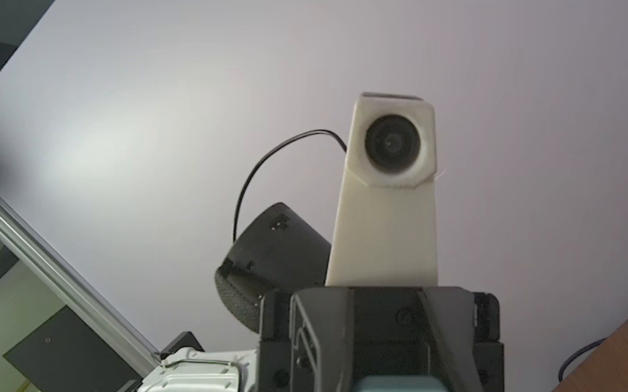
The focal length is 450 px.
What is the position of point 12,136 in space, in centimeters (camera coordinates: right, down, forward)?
(-45.4, -8.3, 78.8)

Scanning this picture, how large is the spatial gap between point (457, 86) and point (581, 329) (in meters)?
0.398

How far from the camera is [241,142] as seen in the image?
0.716 metres

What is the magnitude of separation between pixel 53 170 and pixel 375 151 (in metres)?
0.726

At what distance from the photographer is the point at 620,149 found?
0.606m

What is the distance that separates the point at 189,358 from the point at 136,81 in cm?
45.1

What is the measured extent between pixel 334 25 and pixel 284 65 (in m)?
0.091

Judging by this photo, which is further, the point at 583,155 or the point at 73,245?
the point at 73,245

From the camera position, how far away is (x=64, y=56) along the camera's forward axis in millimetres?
757

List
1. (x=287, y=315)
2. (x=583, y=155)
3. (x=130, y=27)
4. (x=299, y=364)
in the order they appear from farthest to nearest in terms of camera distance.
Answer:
(x=130, y=27)
(x=583, y=155)
(x=287, y=315)
(x=299, y=364)

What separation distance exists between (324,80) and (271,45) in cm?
9.1

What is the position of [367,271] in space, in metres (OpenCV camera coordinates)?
(0.023, 0.029, 0.182)

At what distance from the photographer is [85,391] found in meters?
0.846

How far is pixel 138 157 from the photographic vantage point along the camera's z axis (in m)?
0.750

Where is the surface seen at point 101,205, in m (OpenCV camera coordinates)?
(-0.323, 0.016, 0.771)

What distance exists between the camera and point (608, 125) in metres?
0.608

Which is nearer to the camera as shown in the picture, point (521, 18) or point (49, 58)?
point (521, 18)

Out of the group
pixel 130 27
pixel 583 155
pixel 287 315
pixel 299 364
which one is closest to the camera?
pixel 299 364

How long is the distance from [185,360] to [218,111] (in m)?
0.384

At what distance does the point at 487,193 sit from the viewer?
0.653 meters

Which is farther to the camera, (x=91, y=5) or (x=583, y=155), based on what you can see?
(x=91, y=5)

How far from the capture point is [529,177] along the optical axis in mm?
637

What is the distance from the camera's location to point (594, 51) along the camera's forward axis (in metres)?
0.606
